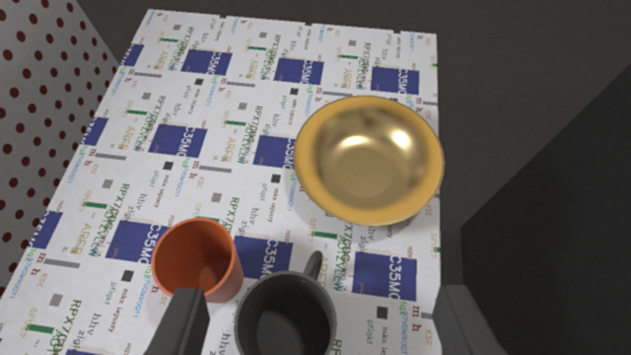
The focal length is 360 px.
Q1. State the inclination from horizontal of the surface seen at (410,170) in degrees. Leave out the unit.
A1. 32

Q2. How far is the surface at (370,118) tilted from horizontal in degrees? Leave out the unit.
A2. 46

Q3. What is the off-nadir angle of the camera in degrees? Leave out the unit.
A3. 27

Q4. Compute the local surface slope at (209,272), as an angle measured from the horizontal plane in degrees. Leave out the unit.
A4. 0

